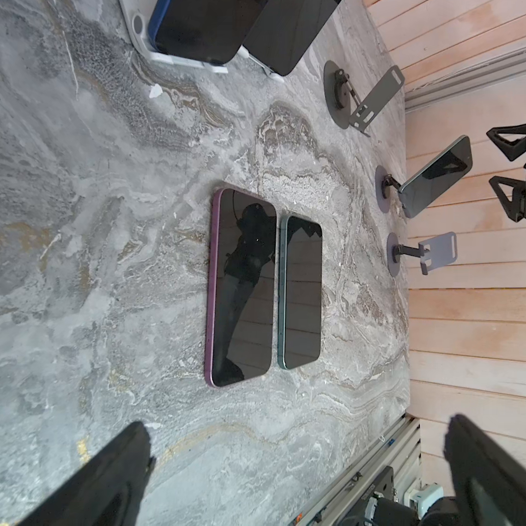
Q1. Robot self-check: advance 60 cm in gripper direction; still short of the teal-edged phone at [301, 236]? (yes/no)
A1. No

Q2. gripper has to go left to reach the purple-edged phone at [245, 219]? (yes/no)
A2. Yes

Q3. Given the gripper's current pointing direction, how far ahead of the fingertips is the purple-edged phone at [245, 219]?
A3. Approx. 18.9 cm.

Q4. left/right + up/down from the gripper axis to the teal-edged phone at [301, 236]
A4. 0.8 cm right, 4.3 cm down.

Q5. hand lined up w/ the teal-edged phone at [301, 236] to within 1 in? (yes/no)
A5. No

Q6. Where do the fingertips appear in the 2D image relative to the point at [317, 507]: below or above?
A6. Above.

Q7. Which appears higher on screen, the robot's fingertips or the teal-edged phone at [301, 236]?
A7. The teal-edged phone at [301, 236].

